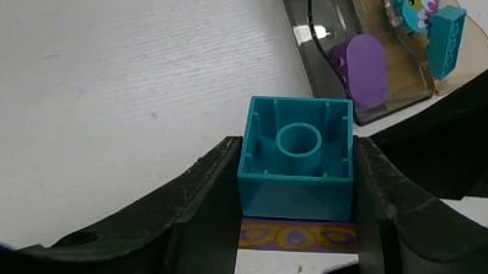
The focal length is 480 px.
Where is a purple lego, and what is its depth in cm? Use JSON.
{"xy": [358, 59], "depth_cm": 40.6}
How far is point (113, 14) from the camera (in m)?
0.355
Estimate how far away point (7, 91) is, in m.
0.320
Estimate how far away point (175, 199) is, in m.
0.095
